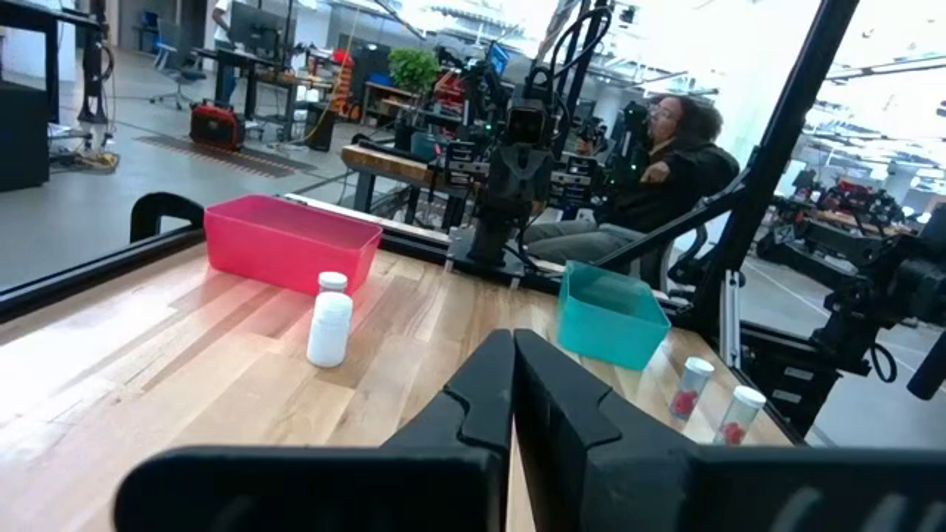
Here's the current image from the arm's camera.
**does the white bottle at column 333, row 303 fall within 600 millimetres of gripper tips**
yes

**How far are the pincers' tips from the white cap at column 747, row 396? (Unit: millimeters)**
431

